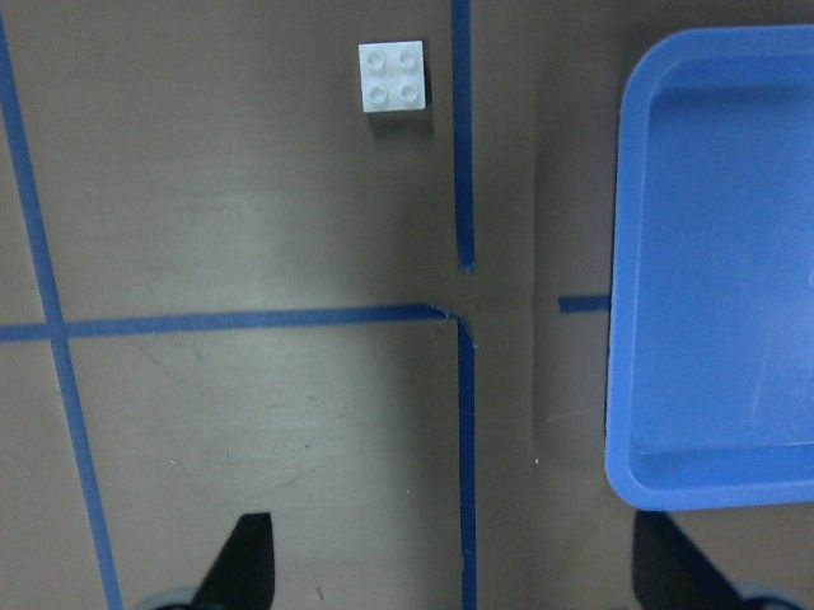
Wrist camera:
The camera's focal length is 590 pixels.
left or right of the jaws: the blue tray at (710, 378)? For the blue tray, it's right.
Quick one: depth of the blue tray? The depth is 37.0 cm.
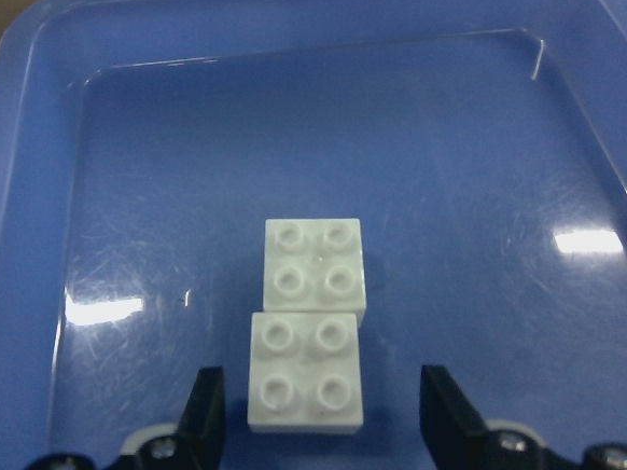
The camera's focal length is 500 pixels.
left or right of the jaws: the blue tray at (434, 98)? For the blue tray, it's right.
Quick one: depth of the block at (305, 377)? The depth is 14.4 cm.
